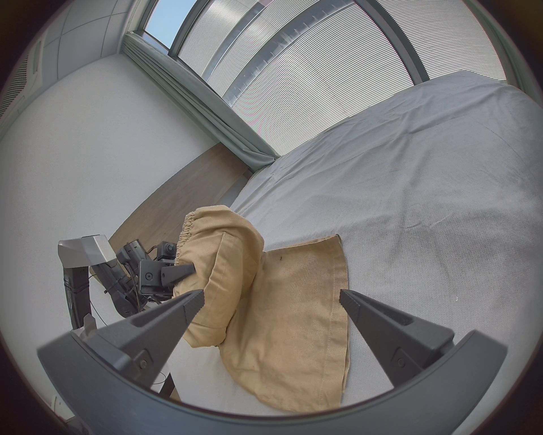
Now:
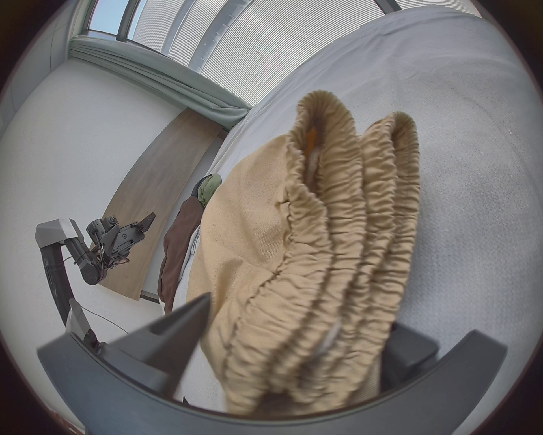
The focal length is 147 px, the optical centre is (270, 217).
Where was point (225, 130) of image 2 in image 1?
[250, 171]
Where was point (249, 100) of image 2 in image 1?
[277, 149]
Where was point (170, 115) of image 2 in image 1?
[204, 146]
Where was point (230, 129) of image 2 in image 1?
[254, 171]
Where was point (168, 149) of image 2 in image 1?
[197, 179]
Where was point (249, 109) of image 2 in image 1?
[276, 157]
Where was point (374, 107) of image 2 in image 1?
[375, 251]
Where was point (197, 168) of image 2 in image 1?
[219, 202]
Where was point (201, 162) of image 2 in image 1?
[223, 197]
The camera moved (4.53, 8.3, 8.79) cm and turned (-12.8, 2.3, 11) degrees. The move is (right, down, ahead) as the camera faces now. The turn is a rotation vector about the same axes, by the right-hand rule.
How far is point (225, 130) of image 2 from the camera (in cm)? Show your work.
Same point in image 1: (250, 171)
Lens distortion: too large to triangulate
Depth by eye ≈ 122.0 cm
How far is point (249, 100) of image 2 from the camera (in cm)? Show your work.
Same point in image 1: (277, 149)
Lens distortion: too large to triangulate
Depth by eye ≈ 101.4 cm
